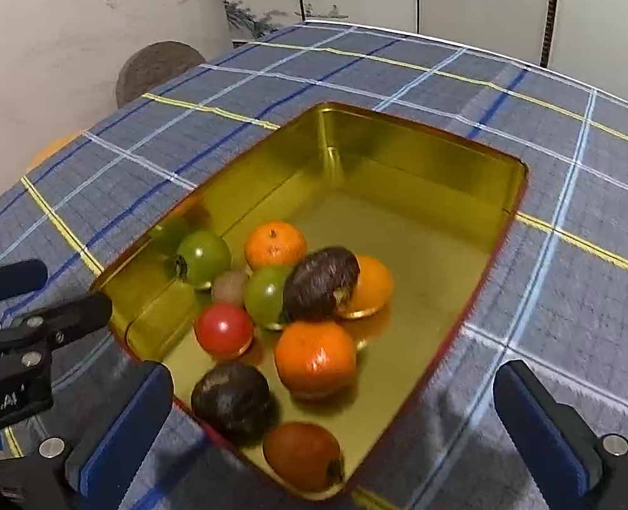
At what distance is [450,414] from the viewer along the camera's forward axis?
0.173m

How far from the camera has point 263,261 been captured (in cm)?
22.6

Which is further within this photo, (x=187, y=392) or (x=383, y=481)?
(x=187, y=392)

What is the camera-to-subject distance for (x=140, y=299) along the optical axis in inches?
9.06

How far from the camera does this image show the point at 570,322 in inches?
7.61

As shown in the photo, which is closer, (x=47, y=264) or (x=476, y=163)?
(x=476, y=163)

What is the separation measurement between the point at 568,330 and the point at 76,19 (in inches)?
68.23

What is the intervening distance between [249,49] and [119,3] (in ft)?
3.855

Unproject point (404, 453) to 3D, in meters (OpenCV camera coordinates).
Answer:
(0.043, 0.096, 0.164)

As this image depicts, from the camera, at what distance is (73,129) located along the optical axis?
1326mm

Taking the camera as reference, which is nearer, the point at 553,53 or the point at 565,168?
the point at 565,168

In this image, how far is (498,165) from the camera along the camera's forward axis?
235 mm

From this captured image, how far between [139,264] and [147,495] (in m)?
0.135

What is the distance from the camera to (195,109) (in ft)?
1.432

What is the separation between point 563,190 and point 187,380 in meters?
0.315

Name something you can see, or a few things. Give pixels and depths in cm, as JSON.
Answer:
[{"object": "dark fruit", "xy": [230, 400], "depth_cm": 16.4}]

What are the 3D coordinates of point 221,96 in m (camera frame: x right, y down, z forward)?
(-0.119, -0.201, 0.451)

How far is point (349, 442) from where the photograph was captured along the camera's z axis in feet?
0.563
